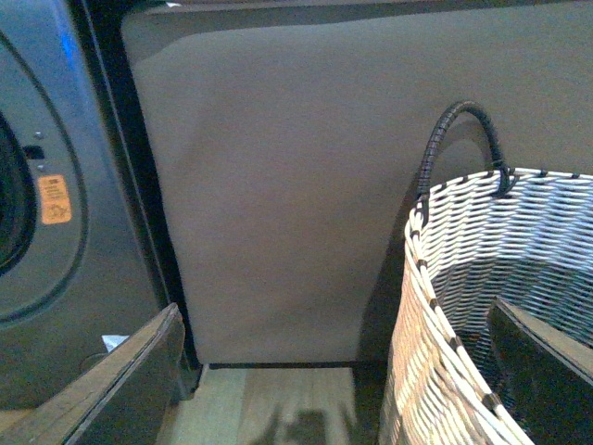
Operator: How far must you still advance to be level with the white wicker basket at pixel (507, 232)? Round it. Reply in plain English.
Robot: 26 cm along the approach axis.
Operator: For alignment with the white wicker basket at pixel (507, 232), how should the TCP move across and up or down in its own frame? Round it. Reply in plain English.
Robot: You'd move 22 cm to the right and 13 cm down.
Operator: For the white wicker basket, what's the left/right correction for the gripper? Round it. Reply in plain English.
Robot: It comes to 22 cm to the right.
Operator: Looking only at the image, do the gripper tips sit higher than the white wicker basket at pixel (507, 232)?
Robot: No.
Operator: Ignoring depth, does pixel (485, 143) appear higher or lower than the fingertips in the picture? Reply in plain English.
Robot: Pixel (485, 143) is higher in the picture.
